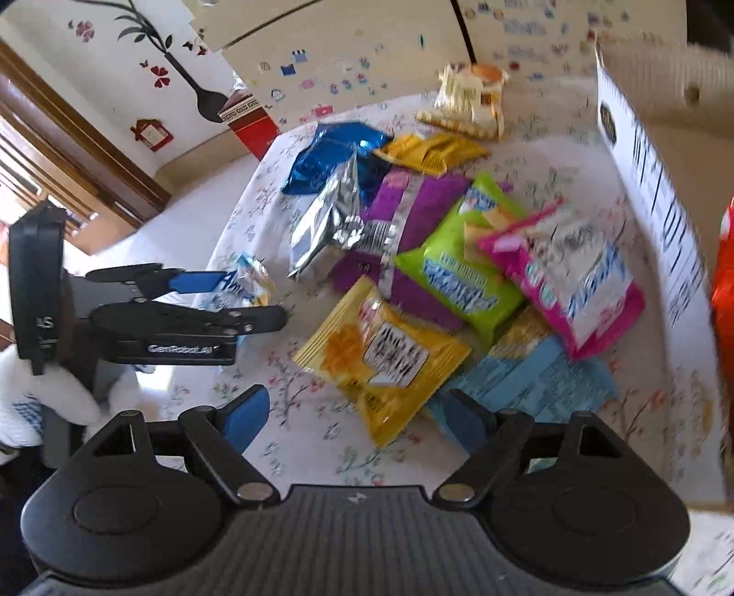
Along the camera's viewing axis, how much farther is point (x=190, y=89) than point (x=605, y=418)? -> It's 67.5 cm deeper.
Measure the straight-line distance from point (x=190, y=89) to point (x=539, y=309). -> Approximately 113.5 cm.
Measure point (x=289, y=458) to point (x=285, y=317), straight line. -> About 9.6 cm, straight-line.
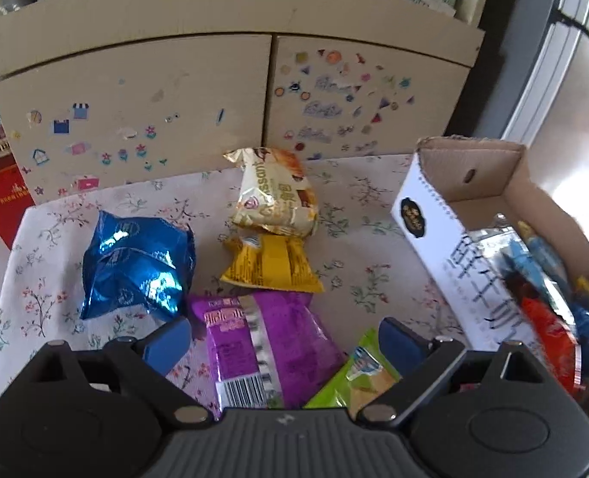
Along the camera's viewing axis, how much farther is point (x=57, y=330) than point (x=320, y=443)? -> It's 12.8 cm deeper.
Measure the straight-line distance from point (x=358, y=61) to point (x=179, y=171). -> Approximately 21.6 cm.
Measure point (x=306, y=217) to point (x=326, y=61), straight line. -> About 15.9 cm, straight-line.
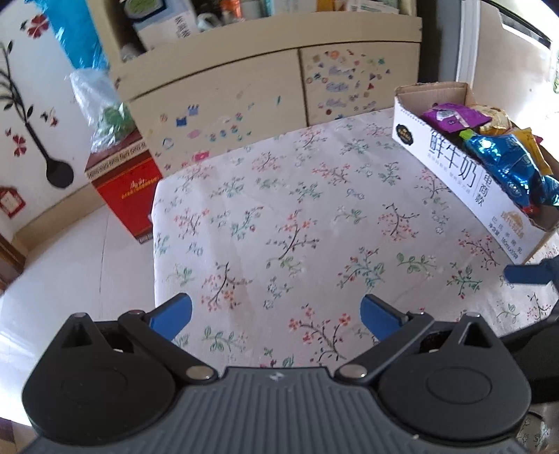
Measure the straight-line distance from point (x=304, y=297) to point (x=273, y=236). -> Approximately 8.1 cm.
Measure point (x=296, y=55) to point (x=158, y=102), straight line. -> About 21.9 cm, straight-line.
